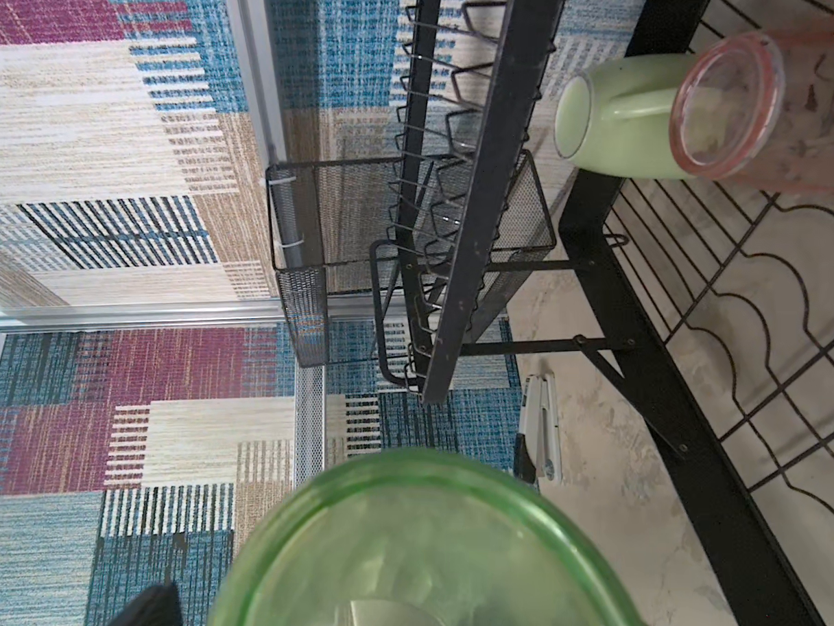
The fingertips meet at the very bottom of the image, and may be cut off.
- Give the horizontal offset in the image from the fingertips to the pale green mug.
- right: 16.3 centimeters
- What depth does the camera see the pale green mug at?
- 32.3 centimeters
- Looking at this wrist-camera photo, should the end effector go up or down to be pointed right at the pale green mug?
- up
